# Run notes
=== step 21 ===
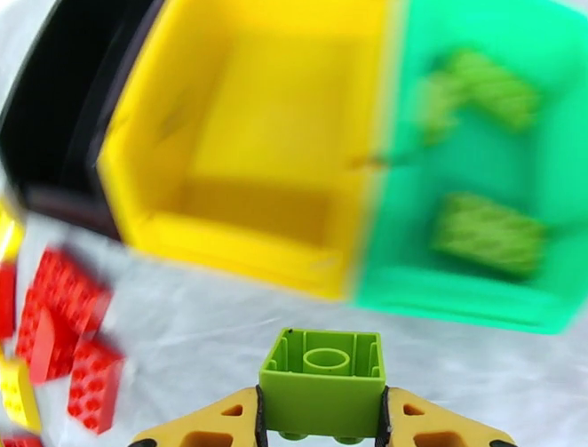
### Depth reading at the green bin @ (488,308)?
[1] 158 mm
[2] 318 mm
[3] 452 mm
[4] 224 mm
[1] 158 mm

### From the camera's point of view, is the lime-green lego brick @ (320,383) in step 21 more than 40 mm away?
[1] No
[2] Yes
[2] Yes

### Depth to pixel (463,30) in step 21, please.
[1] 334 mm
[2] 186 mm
[2] 186 mm

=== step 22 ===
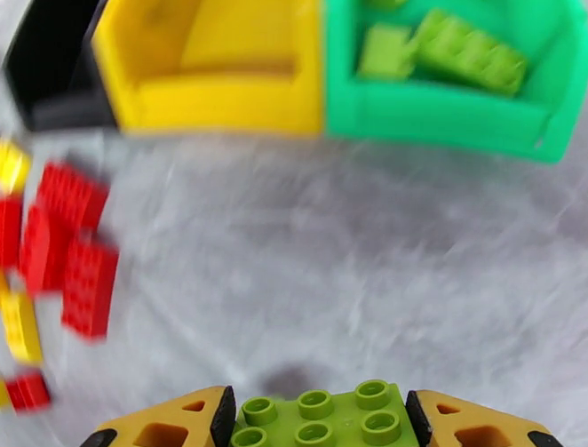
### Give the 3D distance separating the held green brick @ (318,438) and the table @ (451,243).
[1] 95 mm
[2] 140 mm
[2] 140 mm

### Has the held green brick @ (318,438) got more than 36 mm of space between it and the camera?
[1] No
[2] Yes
[2] Yes

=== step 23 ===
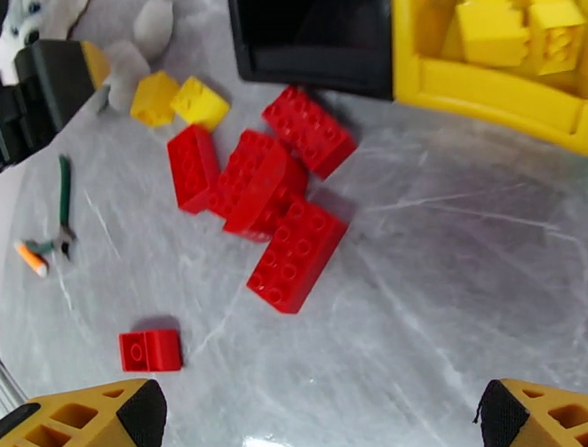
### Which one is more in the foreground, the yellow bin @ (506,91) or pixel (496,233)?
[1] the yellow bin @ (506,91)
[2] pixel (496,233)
[1] the yellow bin @ (506,91)

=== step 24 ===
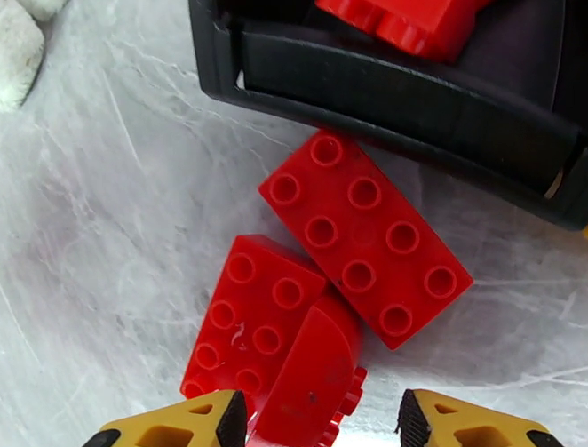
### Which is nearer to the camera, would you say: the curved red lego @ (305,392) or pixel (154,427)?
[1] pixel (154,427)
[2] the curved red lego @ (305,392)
[1] pixel (154,427)

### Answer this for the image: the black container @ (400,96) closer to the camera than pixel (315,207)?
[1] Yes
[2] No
[1] Yes

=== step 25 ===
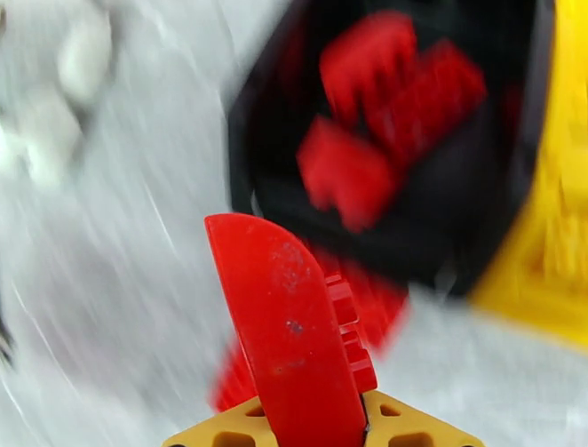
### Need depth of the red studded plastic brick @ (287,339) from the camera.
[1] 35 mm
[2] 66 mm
[2] 66 mm

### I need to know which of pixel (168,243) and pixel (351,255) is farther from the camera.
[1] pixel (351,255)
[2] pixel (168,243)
[2] pixel (168,243)

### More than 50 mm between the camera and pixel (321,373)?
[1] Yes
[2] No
[1] Yes

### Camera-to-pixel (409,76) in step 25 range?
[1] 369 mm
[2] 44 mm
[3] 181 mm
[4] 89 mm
[3] 181 mm

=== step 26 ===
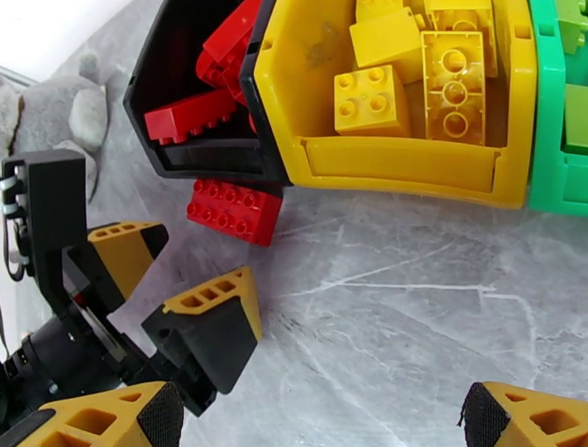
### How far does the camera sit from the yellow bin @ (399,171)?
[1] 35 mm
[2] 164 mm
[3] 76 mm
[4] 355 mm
[2] 164 mm

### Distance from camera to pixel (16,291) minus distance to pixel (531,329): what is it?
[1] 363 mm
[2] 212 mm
[1] 363 mm

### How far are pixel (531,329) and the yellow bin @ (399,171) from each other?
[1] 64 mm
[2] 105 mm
[2] 105 mm

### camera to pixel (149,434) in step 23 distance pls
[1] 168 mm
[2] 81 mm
[2] 81 mm

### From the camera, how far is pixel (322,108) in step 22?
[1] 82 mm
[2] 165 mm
[2] 165 mm

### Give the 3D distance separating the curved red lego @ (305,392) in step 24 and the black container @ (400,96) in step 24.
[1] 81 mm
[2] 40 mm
[1] 81 mm

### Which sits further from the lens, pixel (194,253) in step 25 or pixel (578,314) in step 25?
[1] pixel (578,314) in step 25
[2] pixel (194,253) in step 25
[2] pixel (194,253) in step 25

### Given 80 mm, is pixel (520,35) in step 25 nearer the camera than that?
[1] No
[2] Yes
[1] No

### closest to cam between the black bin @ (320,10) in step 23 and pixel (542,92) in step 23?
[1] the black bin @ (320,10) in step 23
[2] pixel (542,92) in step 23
[2] pixel (542,92) in step 23

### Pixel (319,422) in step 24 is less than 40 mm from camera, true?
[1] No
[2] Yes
[1] No

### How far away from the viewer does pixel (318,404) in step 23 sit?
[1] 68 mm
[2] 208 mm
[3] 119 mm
[2] 208 mm

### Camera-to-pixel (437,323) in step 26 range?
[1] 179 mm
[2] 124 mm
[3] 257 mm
[1] 179 mm

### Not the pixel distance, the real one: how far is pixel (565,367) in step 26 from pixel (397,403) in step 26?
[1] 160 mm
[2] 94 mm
[2] 94 mm

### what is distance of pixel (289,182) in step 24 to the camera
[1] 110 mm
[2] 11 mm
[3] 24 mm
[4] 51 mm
[1] 110 mm

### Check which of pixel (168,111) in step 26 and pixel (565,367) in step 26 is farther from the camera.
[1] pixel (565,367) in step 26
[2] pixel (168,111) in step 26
[2] pixel (168,111) in step 26

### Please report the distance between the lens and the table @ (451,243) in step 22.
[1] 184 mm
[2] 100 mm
[1] 184 mm

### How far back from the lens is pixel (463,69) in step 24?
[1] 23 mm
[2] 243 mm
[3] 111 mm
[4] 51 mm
[3] 111 mm

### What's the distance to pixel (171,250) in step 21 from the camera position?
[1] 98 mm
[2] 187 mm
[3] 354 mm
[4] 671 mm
[2] 187 mm

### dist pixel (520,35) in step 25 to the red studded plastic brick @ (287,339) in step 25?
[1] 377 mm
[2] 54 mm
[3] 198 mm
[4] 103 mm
[3] 198 mm

